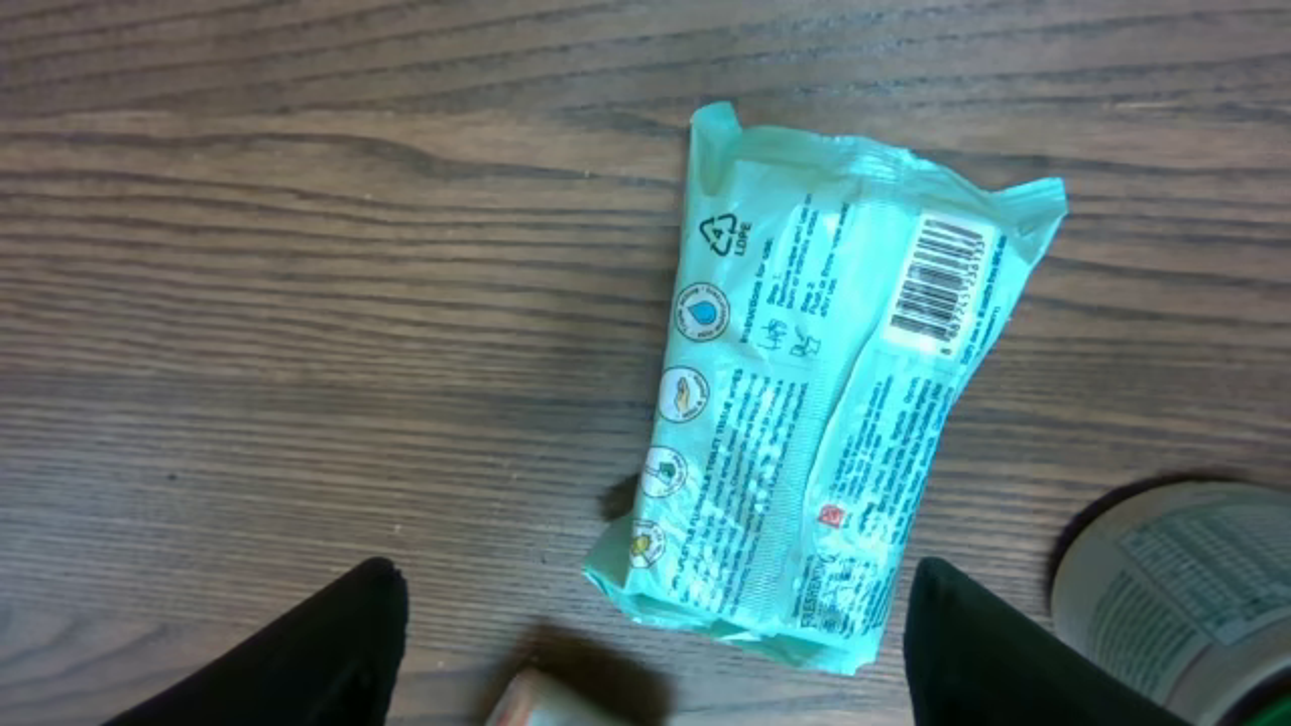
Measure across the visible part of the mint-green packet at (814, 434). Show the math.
Actual size ≈ 12.5 cm
Endpoints: (762, 651), (884, 145)
Apparent size = √((884 − 762)² + (651 − 145)²) = 520 px
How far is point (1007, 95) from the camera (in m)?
0.143
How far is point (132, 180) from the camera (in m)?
0.177
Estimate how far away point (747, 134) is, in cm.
14.7
